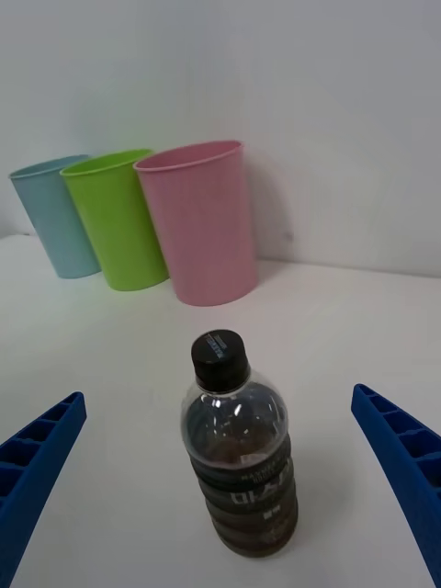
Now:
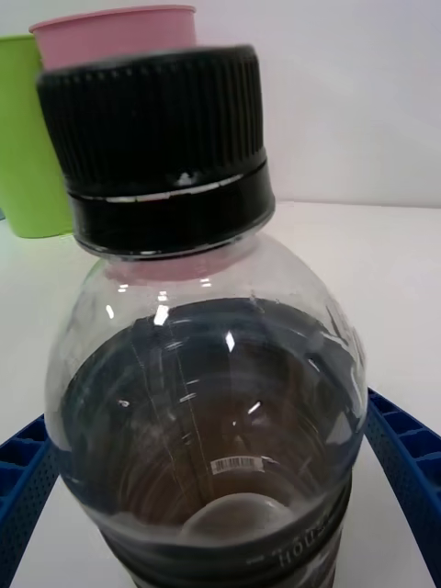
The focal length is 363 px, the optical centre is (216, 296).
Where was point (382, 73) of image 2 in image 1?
[387, 181]
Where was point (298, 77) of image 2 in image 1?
[323, 181]
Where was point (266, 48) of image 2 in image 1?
[299, 161]
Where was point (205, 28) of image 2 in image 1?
[253, 145]
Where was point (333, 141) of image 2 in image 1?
[352, 226]
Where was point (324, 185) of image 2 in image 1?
[347, 256]
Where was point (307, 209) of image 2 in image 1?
[332, 276]
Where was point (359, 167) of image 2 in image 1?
[373, 245]
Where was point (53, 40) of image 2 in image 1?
[152, 181]
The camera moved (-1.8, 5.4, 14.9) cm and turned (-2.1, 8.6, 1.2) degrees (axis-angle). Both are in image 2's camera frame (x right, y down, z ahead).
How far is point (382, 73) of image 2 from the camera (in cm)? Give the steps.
Match in image 1: (387, 181)
Lens distortion: too large to triangulate
Estimated depth ~ 38.1 cm
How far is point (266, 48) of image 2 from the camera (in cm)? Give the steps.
Match in image 1: (299, 161)
Lens distortion: too large to triangulate
Estimated depth ~ 40.6 cm
